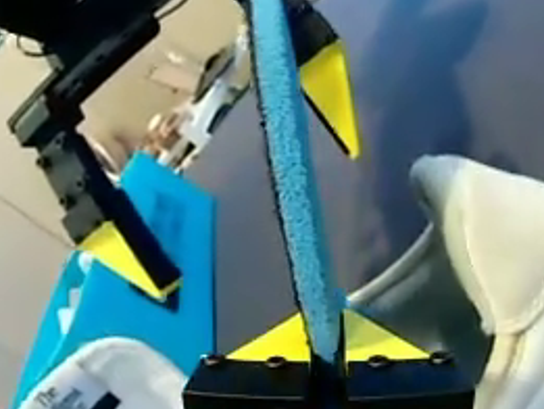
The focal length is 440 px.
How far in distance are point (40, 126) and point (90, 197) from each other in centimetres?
3.9

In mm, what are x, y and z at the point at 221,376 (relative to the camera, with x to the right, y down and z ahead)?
(-11, 35, 86)

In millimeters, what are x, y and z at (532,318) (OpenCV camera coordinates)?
(56, 27, 84)

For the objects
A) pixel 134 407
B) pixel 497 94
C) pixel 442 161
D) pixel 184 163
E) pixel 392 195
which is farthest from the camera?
pixel 184 163

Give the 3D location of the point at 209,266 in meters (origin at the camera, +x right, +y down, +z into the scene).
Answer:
(-0.076, 0.075, 0.530)

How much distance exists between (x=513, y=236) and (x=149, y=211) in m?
0.487

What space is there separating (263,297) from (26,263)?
2.031 metres

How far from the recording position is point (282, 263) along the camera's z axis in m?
0.403

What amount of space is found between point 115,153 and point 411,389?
2.323 meters

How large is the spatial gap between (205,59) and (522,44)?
209.2cm

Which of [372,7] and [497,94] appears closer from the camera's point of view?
[497,94]

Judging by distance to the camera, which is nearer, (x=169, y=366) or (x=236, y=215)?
(x=169, y=366)

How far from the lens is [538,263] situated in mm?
86

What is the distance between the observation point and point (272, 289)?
0.394 meters

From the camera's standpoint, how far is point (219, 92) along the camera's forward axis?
5.641 feet

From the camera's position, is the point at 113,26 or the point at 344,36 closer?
the point at 113,26

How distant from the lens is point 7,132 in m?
2.085

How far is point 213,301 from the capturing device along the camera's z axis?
1.577ft

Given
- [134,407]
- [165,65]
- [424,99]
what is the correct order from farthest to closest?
[165,65], [424,99], [134,407]

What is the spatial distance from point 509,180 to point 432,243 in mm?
38

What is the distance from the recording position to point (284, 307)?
36.0 centimetres

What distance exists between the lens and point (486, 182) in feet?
0.314

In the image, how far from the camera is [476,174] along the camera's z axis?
0.097 m
